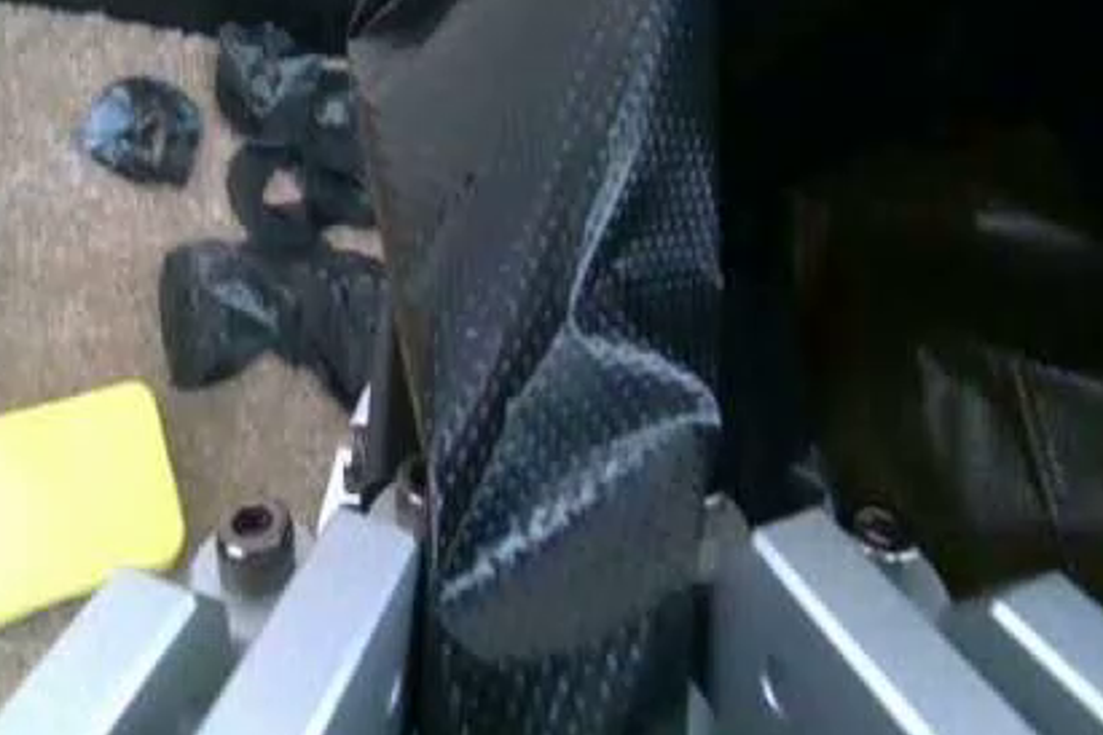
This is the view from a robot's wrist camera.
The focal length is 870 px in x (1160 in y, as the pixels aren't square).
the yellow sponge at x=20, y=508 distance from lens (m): 0.38
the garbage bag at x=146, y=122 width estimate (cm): 6
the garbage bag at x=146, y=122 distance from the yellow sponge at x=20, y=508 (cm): 19
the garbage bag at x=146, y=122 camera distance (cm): 49
